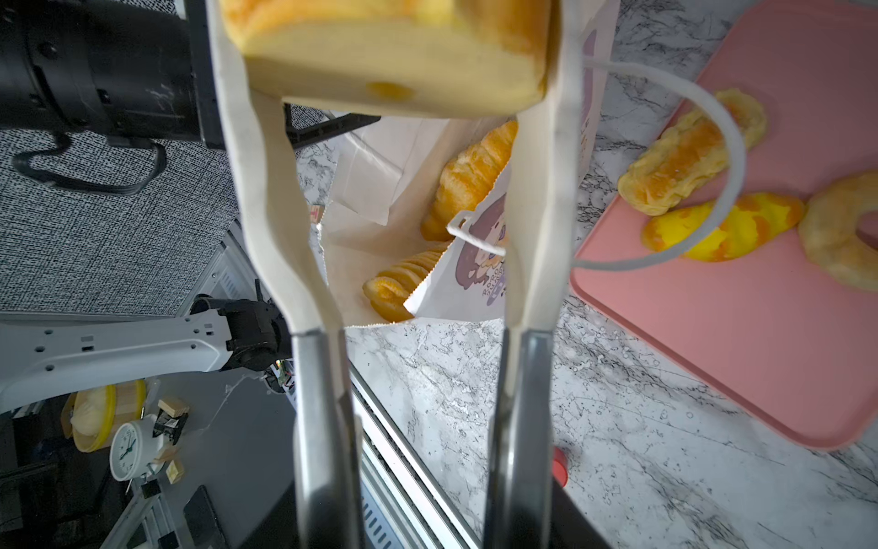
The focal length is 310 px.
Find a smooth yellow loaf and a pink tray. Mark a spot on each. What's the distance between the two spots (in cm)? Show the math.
Smooth yellow loaf: at (425, 58), depth ≈ 6.6 cm
Pink tray: at (754, 321), depth ≈ 31.1 cm
Offset in the image plane ≈ 34.7 cm
Depth offset = 31.1 − 6.6 = 24.5 cm
Total distance = √(offset in the image plane² + depth offset²) = √(34.7² + 24.5²) = 42.5 cm
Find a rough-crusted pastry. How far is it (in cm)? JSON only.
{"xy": [687, 157], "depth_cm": 32.0}
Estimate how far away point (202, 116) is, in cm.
14.0
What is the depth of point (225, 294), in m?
0.657
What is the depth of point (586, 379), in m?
0.365
